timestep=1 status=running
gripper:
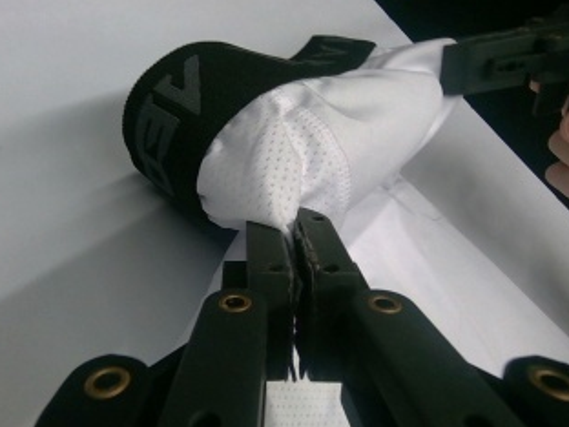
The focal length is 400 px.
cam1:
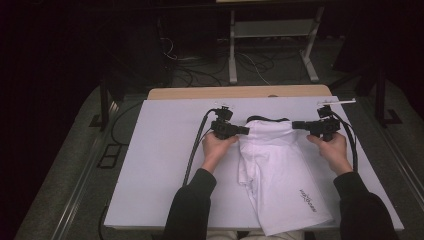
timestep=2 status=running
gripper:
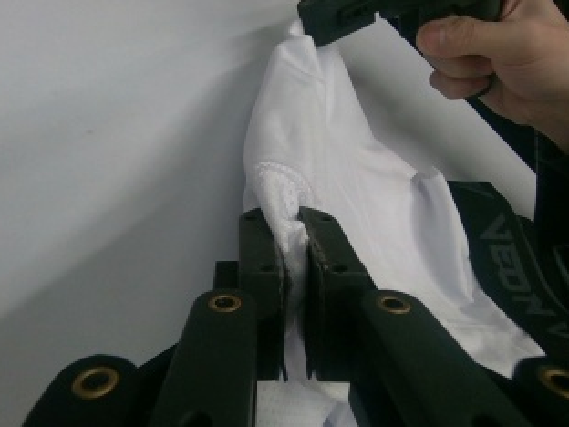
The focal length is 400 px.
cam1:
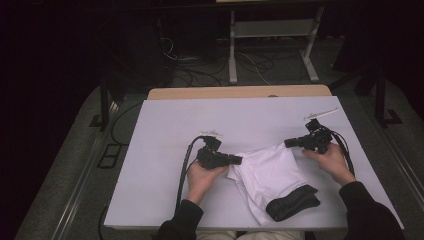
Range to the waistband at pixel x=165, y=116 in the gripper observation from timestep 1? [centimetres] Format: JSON {"value_cm": 11.6}
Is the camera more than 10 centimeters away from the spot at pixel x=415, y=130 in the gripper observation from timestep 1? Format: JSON {"value": true}
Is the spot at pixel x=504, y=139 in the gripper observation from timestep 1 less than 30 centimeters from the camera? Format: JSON {"value": false}
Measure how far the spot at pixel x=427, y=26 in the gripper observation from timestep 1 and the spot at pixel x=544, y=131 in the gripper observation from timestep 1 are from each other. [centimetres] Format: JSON {"value_cm": 16.2}
